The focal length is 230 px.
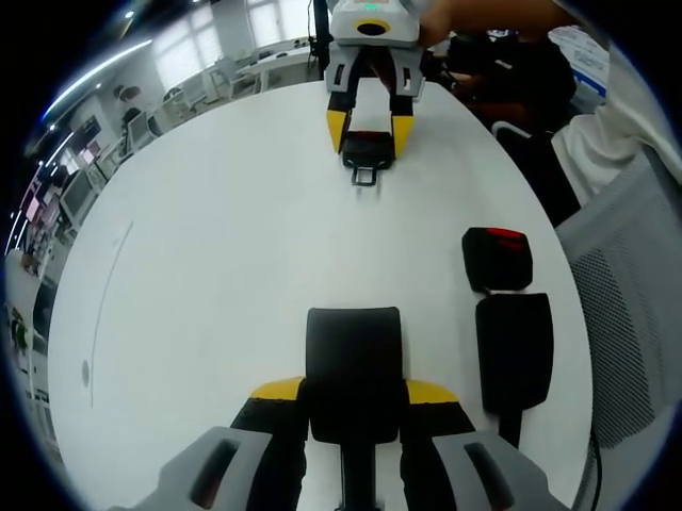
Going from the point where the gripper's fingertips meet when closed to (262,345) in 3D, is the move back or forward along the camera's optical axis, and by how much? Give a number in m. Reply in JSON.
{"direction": "forward", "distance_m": 0.023}

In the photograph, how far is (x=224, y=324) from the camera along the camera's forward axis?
146mm

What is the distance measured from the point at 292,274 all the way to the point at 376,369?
0.095 m

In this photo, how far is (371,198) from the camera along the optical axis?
192 millimetres

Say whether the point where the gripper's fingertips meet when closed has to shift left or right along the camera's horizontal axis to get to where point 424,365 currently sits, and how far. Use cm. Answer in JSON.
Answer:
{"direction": "right", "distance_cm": 4.2}

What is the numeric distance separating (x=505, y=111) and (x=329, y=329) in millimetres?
876

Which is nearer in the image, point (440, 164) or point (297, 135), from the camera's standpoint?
point (440, 164)

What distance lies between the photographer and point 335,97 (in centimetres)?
18.1

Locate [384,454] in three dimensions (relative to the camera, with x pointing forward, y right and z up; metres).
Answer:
(0.102, 0.020, -0.109)

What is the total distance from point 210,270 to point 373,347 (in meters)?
0.151

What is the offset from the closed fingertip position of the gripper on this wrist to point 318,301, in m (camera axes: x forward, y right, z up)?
(0.035, -0.026, 0.038)

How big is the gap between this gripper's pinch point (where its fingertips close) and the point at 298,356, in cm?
4.2

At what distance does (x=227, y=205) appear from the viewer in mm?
203

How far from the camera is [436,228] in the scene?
174 millimetres

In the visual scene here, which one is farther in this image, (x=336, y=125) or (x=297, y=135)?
(x=297, y=135)

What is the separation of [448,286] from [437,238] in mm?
41

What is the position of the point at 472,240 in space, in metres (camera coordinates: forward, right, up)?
(0.140, 0.084, 0.022)

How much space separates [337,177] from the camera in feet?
0.683

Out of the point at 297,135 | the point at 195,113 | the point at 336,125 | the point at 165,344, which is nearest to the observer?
the point at 165,344

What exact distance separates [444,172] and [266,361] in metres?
0.236

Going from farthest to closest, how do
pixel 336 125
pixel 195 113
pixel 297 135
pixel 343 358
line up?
pixel 195 113
pixel 297 135
pixel 336 125
pixel 343 358

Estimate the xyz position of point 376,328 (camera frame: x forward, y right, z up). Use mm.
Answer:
(111, 13, -28)

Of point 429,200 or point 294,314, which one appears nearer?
point 294,314

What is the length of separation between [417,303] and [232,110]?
0.574 meters

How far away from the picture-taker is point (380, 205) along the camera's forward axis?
0.187 m

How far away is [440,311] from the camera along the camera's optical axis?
142 mm

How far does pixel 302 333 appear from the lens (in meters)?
0.141
